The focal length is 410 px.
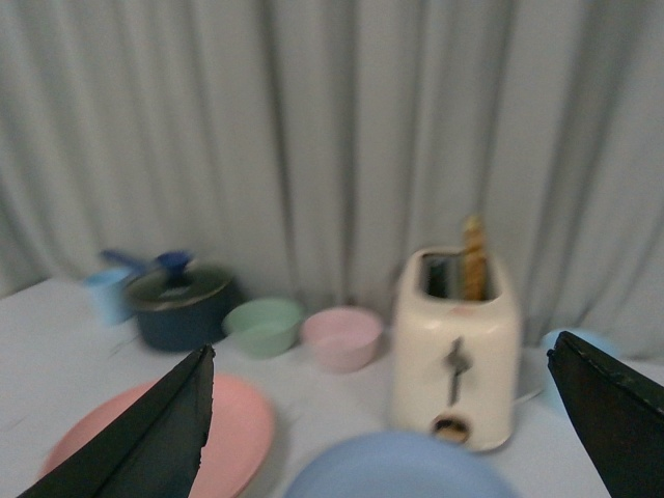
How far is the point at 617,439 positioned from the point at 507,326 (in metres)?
0.344

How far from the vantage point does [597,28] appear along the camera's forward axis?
0.433 m

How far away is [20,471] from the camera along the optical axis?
1.500 ft

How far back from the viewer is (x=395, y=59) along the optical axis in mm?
495

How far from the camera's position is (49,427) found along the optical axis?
518 mm

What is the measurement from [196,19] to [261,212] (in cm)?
28.1

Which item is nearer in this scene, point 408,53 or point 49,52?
point 408,53

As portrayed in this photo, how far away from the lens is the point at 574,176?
508 millimetres

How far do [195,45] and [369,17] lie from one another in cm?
26.0

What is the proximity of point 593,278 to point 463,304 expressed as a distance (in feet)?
0.779

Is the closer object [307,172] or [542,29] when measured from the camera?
[542,29]

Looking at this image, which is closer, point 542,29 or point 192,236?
point 542,29

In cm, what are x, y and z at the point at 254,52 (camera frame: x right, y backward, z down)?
(-10.4, -55.2, -27.1)

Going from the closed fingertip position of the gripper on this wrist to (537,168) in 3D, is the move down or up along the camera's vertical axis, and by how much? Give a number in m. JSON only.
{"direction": "up", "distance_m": 0.125}

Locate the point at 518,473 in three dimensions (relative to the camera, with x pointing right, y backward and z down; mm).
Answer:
(192, -423, 227)

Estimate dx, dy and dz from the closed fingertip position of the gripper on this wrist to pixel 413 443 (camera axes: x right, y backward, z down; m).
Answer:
(0.078, -0.333, 0.178)

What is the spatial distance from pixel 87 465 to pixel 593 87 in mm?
563

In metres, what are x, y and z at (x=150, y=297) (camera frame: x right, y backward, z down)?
(-0.280, -0.634, 0.066)

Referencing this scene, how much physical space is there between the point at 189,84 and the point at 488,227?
1.558 ft

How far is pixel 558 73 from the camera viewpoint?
1.458 ft

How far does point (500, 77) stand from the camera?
47.9cm

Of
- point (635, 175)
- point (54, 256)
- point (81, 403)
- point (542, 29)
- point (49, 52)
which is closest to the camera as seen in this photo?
point (542, 29)

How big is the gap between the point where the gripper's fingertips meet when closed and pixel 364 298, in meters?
0.568

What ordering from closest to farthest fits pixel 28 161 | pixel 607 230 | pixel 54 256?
1. pixel 607 230
2. pixel 28 161
3. pixel 54 256

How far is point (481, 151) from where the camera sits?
52.6cm

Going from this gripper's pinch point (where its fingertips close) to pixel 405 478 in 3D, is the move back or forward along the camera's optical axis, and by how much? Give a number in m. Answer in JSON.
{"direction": "forward", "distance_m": 0.316}

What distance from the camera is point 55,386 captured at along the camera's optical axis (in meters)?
0.594
